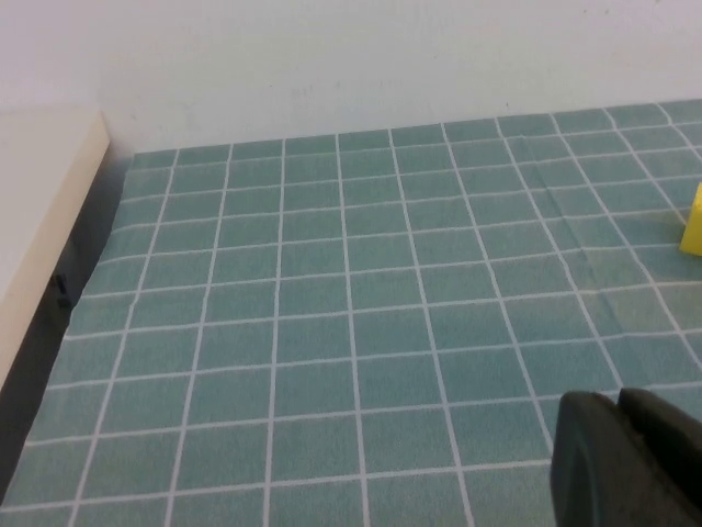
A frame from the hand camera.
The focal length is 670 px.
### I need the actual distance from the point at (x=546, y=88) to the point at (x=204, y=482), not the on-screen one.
Approx. 0.472 m.

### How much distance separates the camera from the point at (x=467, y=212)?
Approx. 0.519 m.

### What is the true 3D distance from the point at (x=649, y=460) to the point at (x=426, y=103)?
Approx. 0.567 m.

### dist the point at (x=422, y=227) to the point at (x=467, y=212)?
Approx. 0.040 m.

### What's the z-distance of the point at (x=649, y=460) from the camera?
Approx. 0.089 m.

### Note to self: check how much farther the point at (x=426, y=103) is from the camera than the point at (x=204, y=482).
Approx. 0.280 m.

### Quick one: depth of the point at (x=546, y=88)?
Approx. 0.626 m.

